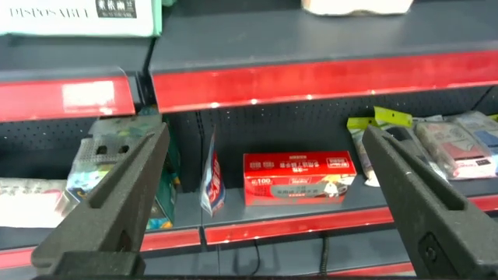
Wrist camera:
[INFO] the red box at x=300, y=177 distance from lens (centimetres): 54
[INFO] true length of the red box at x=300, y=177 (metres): 0.24
